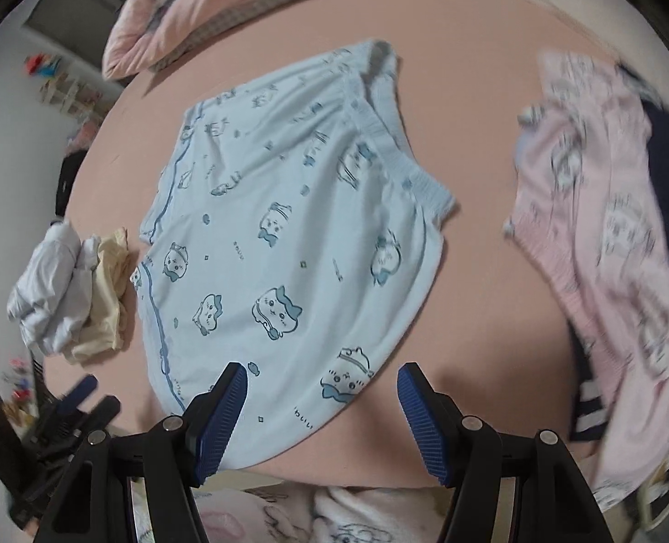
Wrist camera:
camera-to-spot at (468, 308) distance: 163 mm
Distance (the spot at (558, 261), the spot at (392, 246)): 111 mm
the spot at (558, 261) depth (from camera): 127 mm
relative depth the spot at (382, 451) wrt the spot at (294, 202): -63 mm
